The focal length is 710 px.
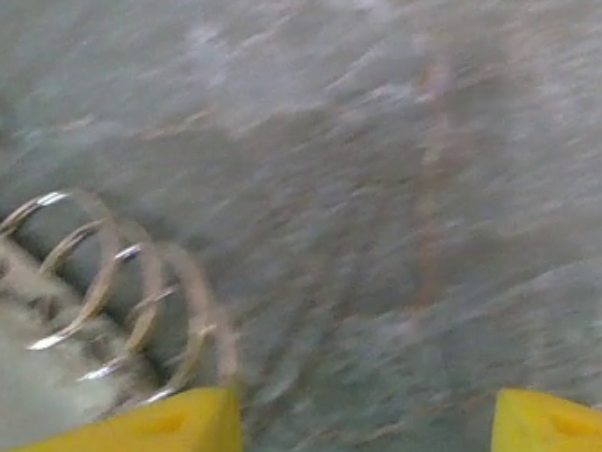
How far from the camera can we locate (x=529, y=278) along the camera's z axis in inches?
4.07

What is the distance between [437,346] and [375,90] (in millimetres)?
40

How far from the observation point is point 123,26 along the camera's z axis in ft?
0.35

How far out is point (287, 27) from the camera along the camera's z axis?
0.10 metres

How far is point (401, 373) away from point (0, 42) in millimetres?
79

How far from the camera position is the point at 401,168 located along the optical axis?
0.10 meters

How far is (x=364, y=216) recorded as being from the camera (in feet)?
0.35

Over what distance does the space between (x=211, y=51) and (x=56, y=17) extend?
25 mm

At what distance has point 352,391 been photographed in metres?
0.11

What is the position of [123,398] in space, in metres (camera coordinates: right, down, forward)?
(-0.027, 0.027, 0.116)

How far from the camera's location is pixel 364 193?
0.345ft

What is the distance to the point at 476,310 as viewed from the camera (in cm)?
10.5

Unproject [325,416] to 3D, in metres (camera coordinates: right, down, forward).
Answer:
(0.004, 0.029, 0.111)

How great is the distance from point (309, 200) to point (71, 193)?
0.04 meters

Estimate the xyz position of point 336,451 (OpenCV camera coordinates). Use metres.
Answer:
(0.006, 0.034, 0.112)

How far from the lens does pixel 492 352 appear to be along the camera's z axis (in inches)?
4.17

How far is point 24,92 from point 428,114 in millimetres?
62

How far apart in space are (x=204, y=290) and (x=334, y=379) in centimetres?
2.4
